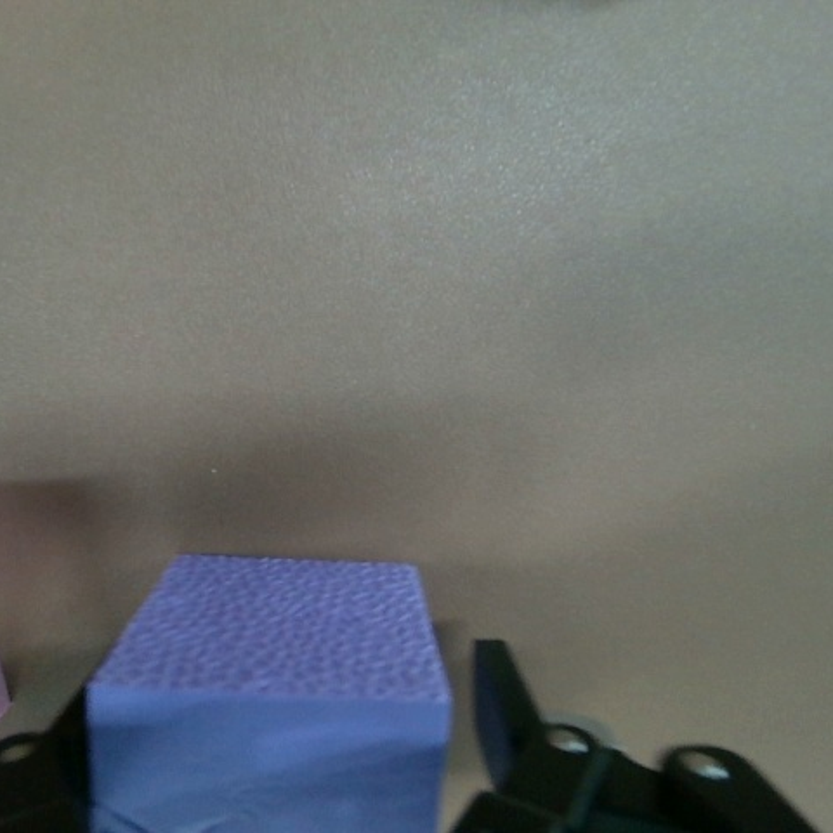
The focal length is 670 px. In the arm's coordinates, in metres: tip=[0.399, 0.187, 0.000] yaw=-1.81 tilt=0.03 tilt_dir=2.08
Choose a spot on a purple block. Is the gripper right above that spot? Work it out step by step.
Purple block: at (269, 686)
Where the gripper would land: (310, 663)
Offset right in the picture ~ -0.003 m
Offset up in the picture ~ 0.023 m (measured in the arm's xy plane; from this camera angle, the point appears below the landing spot)
Picture right, in the arm's axes = (cos(yaw), sin(yaw)) = (cos(-1.81), sin(-1.81)) = (-0.237, -0.972)
Picture up, in the arm's axes = (-sin(yaw), cos(yaw)) = (0.972, -0.237)
Move = offset right * picture right + offset up * picture up = -0.003 * (-0.237, -0.972) + 0.023 * (0.972, -0.237) = (0.023, -0.003) m
Goal = tip + move = (0.399, 0.187) + (0.023, -0.003) = (0.422, 0.184) m
Length of the move = sqrt(0.023**2 + (-0.003)**2) = 0.023 m
Lined up (within 0.02 m)? 0.023 >= 0.02, so no
